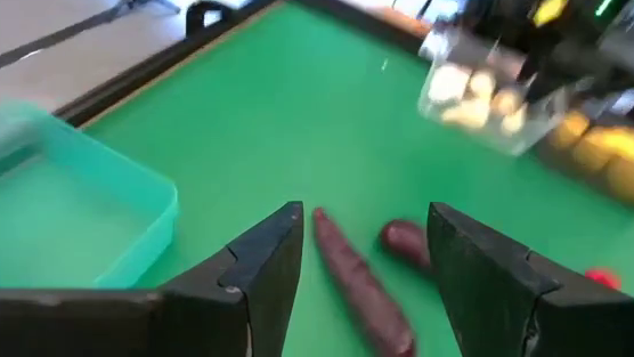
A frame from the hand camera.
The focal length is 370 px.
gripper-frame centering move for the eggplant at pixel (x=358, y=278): Right: 12 mm, down: 155 mm.
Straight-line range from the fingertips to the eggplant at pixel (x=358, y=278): 230 mm.
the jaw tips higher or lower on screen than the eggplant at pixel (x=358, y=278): Higher.
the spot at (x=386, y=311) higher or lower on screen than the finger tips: Lower.
